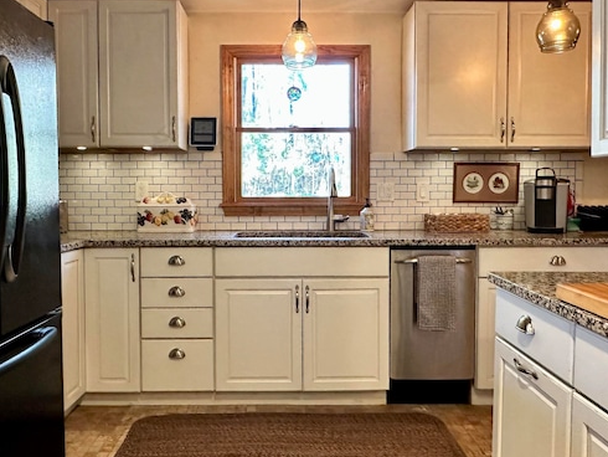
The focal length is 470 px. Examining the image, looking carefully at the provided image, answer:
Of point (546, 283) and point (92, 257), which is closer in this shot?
point (546, 283)

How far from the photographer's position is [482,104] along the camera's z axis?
8.97 ft

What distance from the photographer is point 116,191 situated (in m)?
3.01

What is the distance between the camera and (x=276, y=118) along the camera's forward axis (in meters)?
3.07

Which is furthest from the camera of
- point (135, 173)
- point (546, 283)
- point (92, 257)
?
point (135, 173)

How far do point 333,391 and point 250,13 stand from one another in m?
2.38

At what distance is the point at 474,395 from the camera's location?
2.62 meters

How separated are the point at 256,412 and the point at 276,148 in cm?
161

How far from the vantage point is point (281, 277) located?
2.50 meters

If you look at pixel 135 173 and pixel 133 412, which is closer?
pixel 133 412

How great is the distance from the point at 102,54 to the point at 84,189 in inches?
34.5

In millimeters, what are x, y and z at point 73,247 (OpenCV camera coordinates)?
(-1159, 95, 2336)

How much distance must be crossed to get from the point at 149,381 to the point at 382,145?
6.54 feet

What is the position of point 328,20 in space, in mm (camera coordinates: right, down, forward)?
(158, -1363, 2988)

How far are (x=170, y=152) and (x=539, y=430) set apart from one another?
99.3 inches

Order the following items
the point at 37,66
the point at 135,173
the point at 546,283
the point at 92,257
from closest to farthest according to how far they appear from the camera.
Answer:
the point at 546,283, the point at 37,66, the point at 92,257, the point at 135,173

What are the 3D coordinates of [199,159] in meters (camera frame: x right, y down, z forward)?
(-0.69, -0.46, 3.04)

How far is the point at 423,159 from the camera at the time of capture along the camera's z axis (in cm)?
307

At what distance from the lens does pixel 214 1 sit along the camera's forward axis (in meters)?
2.83

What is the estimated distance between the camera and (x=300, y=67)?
239cm

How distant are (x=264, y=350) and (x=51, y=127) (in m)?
1.52

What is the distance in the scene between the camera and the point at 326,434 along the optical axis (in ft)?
7.50

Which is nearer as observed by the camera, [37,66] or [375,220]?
[37,66]
